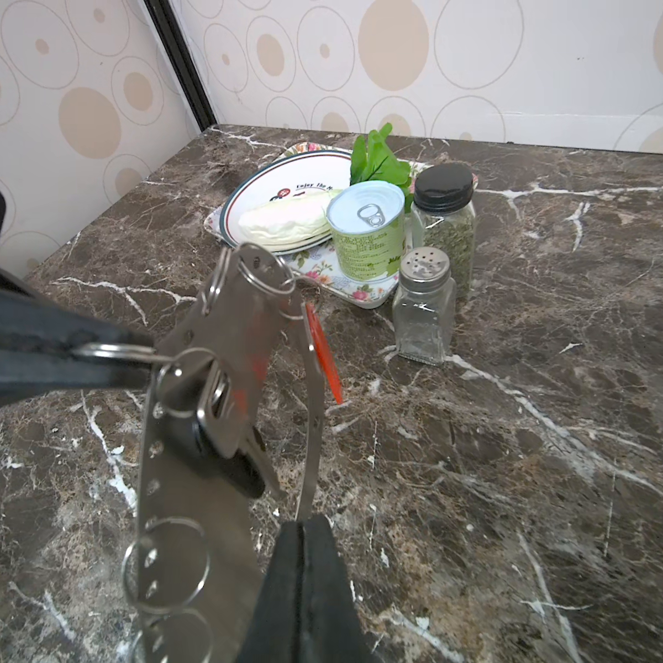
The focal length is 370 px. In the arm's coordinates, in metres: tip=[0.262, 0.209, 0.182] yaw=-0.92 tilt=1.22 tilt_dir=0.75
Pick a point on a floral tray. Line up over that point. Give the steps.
Floral tray: at (369, 291)
Where the gripper would land: (376, 623)
Error right in the picture ≈ 0.029 m
Error up in the picture ≈ 0.249 m
Picture right, in the arm's axes = (cos(yaw), sin(yaw)) = (cos(-0.92), sin(-0.92)) = (0.606, -0.796)
Picture up, in the arm's axes = (-sin(yaw), cos(yaw)) = (0.796, 0.606)
Move = error right × picture right + error up × picture up = 0.029 × (0.606, -0.796) + 0.249 × (0.796, 0.606) = (0.216, 0.128) m
Goal = tip + move = (0.262, 0.209) + (0.216, 0.128) = (0.478, 0.337) m
Length of the move = √(0.216² + 0.128²) = 0.251 m
Already lined up (within 0.02 m)? 0.251 ≥ 0.02, so no
